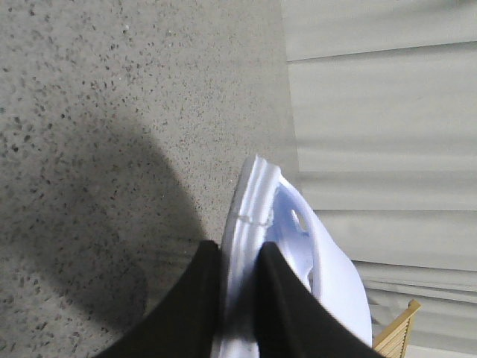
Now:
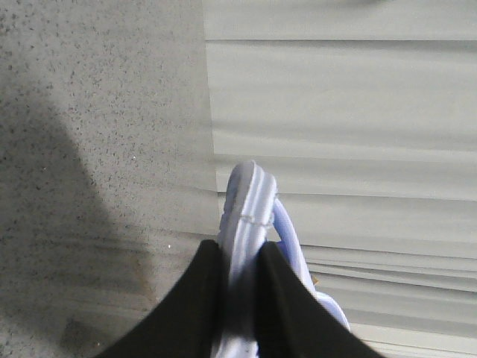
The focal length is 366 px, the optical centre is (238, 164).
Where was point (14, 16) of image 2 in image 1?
[138, 65]
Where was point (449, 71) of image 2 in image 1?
out of view
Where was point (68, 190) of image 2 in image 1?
[181, 214]
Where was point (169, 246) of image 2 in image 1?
hidden
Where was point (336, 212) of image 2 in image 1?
[438, 229]
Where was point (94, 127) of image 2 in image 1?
[199, 156]
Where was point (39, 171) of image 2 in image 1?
[159, 198]
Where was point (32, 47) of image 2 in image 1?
[151, 90]
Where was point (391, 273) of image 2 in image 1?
out of view
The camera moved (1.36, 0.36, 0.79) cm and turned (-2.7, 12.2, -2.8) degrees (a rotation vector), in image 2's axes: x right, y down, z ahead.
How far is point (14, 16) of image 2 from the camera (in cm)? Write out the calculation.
In image 1: (138, 65)
Lens distortion: small
Without the rotation = (138, 65) rotated by (2.7, -12.2, 2.8) degrees = (51, 29)
Shift in x = 51 - 14 = 37 px
Pixels from centre = 51 - 238 = -187 px
Depth = (focal length * move right - pixels from centre * move ahead) / shift = (366 * 1.36 - (-187) * 0.79) / 37 = (497.76 - (-147.73)) / 37 = 645.49 / 37 = 17.4 cm
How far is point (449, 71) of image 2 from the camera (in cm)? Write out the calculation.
In image 1: out of view, so can't triangulate
Estimated depth ~ 59.5 cm
